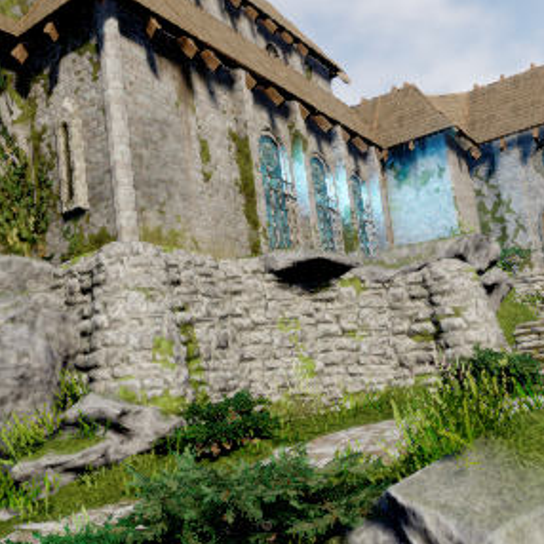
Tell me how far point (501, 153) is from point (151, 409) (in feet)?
70.2

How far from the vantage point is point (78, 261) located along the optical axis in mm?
13667

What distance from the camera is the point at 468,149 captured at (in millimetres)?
25585

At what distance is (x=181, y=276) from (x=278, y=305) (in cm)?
312

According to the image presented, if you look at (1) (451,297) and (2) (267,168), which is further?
(2) (267,168)

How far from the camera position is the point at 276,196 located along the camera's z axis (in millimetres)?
19309

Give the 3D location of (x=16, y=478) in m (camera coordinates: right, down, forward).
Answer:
(-4.07, 3.30, 9.35)

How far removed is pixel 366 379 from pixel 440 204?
11.7 meters

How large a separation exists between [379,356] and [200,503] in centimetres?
1138

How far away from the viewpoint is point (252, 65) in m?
19.1

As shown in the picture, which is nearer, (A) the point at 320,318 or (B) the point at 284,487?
(B) the point at 284,487

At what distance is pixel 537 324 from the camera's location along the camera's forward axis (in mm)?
17888

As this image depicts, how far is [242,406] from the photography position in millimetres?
10555

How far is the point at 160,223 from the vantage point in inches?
569

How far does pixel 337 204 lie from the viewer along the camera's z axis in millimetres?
22653

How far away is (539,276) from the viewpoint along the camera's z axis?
21.6 m

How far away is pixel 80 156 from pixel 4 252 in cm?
287

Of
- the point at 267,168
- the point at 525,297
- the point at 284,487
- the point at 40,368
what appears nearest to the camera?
the point at 284,487

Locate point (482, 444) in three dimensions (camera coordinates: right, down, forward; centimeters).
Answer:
(169, 140, 485)

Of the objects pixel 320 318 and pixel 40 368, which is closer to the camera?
pixel 40 368

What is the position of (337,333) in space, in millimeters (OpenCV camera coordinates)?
(1719, 1683, 16062)

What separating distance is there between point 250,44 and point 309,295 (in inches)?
412

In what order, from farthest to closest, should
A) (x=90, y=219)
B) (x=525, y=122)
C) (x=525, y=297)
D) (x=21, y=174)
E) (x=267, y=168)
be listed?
(x=525, y=122)
(x=525, y=297)
(x=267, y=168)
(x=21, y=174)
(x=90, y=219)
